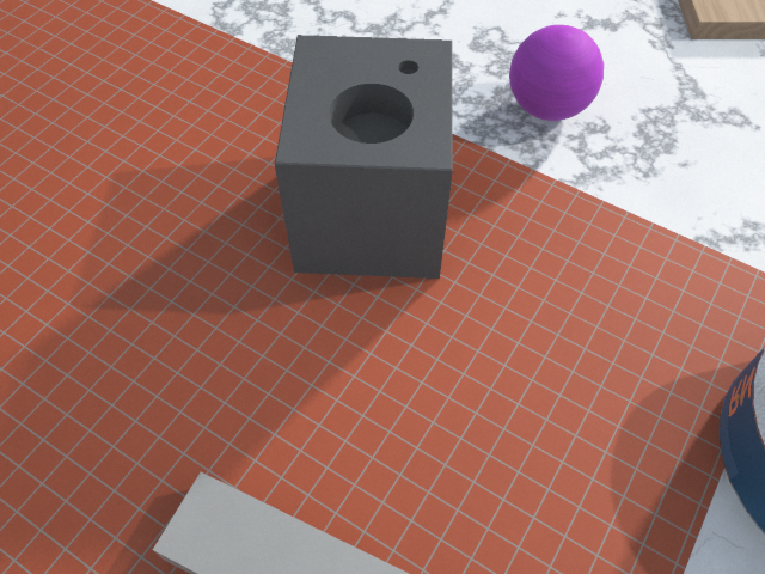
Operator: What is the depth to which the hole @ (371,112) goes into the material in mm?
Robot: 14 mm
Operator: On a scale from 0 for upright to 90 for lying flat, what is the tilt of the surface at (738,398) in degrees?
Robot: 0°
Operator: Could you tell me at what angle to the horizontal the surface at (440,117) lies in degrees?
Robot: 0°
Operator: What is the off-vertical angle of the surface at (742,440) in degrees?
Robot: 0°
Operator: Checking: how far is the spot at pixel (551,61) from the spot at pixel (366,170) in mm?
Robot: 113 mm
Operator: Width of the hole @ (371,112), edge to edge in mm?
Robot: 28 mm
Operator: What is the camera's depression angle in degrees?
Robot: 57°
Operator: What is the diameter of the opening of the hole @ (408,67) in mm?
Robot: 7 mm
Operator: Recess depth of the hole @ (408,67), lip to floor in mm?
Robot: 4 mm
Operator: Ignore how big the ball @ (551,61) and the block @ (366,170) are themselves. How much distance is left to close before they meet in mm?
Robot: 39 mm
